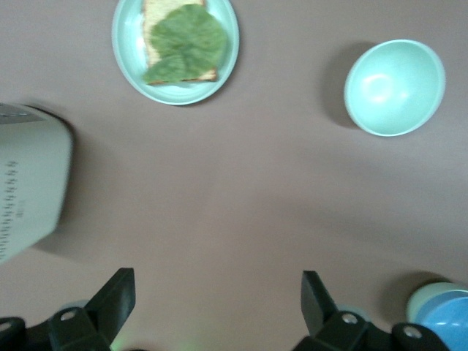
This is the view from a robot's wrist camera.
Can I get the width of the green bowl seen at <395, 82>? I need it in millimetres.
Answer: 142
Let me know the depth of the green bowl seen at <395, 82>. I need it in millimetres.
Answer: 446
